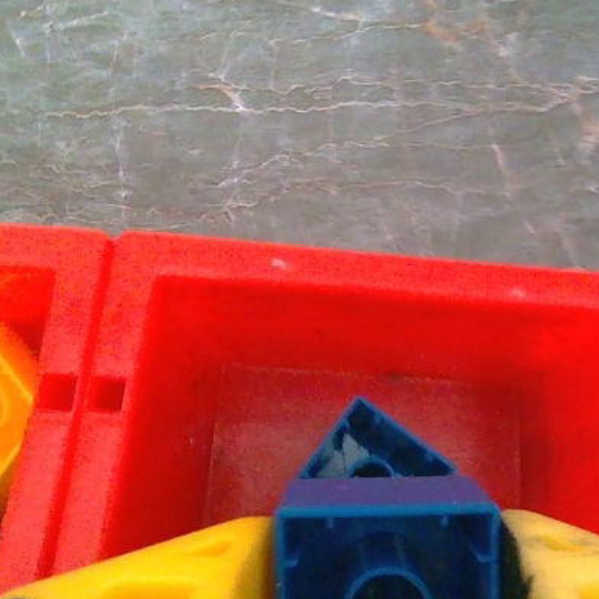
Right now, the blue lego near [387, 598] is 0.3 in from the gripper tips.
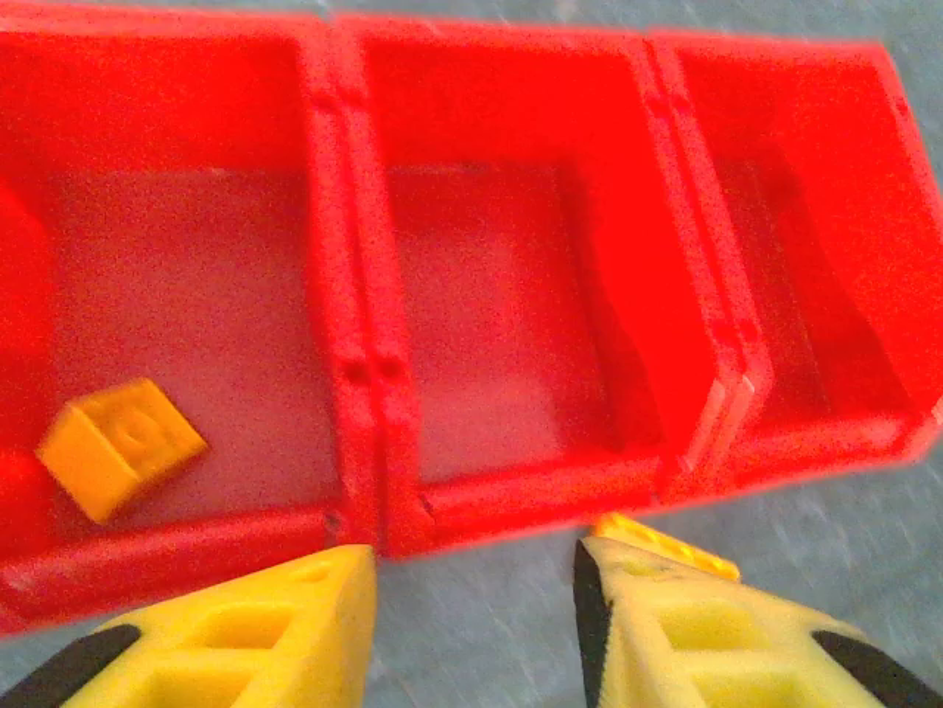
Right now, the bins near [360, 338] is 3.4 in from the gripper tips.
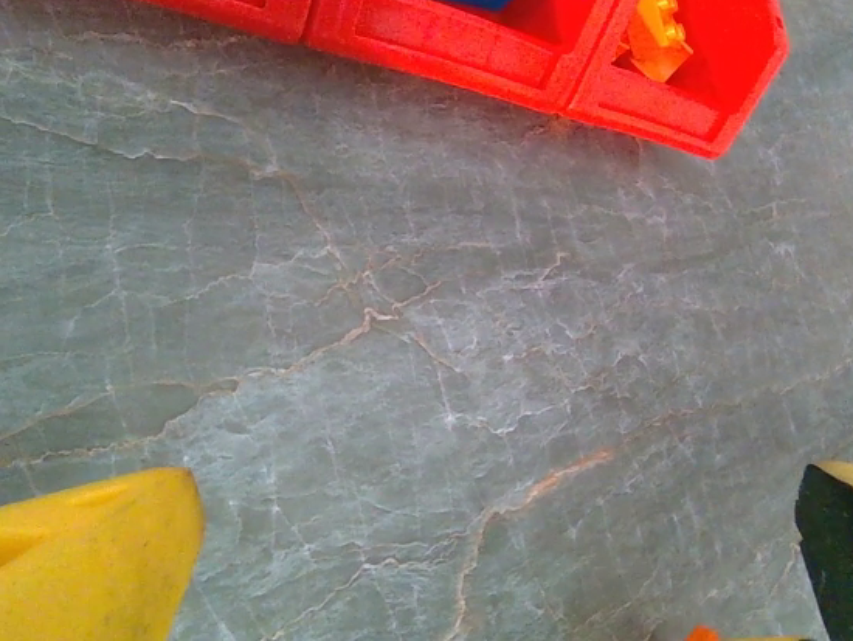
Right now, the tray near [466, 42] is 7.8 in from the gripper tips.
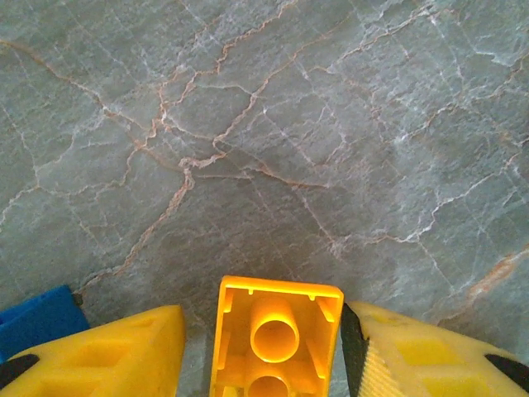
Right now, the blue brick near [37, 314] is 2.5 in from the gripper tips.
